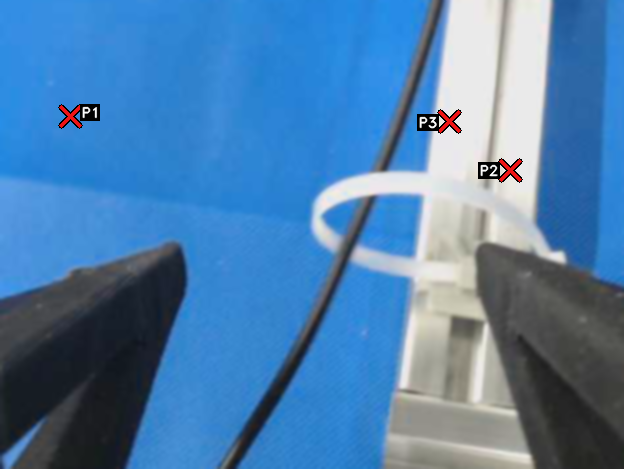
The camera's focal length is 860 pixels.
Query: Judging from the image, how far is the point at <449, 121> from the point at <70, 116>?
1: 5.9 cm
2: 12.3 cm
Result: 2
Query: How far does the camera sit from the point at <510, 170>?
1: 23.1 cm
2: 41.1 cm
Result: 1
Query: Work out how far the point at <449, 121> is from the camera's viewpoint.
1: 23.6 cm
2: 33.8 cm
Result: 1
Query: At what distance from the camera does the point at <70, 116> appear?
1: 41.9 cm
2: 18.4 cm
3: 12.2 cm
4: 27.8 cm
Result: 4
